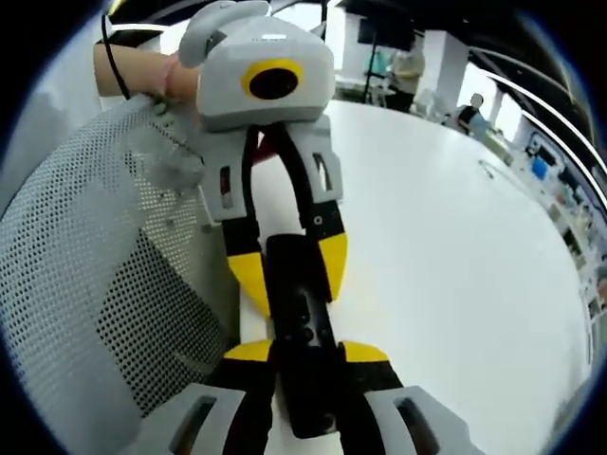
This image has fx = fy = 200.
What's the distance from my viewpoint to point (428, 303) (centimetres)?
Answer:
14.5 centimetres or so.
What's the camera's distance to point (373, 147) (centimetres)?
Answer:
About 33.2 centimetres.
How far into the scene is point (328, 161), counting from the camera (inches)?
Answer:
It's 4.8 inches away.
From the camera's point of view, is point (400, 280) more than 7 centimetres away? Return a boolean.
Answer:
True
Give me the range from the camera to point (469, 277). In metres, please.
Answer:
That's 0.162 metres.
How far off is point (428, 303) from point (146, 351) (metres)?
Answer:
Straight line: 0.229 metres.
